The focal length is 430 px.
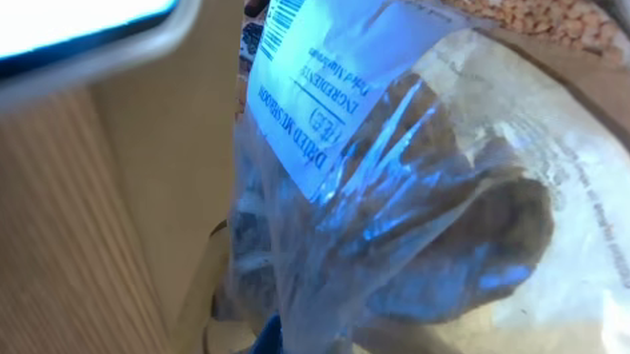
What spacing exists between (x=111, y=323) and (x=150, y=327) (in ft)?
0.193

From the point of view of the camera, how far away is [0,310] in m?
0.185

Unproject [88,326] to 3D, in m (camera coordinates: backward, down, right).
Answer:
(-0.251, 0.089, -0.135)

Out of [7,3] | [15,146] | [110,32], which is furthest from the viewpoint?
[15,146]

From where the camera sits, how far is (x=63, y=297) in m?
0.226

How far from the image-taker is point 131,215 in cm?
28.9

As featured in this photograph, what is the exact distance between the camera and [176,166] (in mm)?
283

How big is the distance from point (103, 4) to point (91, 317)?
20.7 cm

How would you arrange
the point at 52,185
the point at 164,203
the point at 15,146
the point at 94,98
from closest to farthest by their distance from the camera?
the point at 15,146
the point at 52,185
the point at 94,98
the point at 164,203

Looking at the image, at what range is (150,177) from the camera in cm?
28.9

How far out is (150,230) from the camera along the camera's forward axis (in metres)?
0.316

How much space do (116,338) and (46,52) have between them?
0.239 metres

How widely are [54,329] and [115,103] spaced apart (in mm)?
127

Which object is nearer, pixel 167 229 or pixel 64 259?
pixel 64 259

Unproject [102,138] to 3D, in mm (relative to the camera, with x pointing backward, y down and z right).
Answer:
(-249, -23, -125)

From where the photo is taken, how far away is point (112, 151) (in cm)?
26.1

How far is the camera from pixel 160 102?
24.8 cm

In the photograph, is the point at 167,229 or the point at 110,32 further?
the point at 167,229

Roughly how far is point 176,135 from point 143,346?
171 millimetres

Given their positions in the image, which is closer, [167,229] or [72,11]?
[72,11]

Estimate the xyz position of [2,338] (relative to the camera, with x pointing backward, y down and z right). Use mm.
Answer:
(-187, 73, -141)

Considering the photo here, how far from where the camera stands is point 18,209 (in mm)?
191
